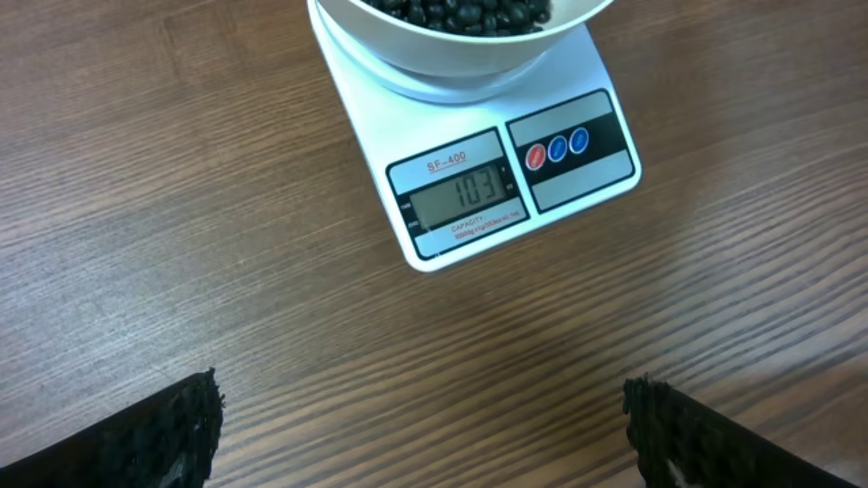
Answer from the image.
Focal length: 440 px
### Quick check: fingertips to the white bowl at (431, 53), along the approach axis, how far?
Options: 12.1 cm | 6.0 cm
12.1 cm

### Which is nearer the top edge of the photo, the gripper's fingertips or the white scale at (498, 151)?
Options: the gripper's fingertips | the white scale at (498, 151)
the white scale at (498, 151)

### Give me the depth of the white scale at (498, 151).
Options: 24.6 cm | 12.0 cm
24.6 cm

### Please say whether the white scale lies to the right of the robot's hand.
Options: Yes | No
Yes

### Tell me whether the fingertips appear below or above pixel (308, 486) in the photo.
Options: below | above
above

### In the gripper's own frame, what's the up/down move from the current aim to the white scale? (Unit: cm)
Up by 1.1 cm

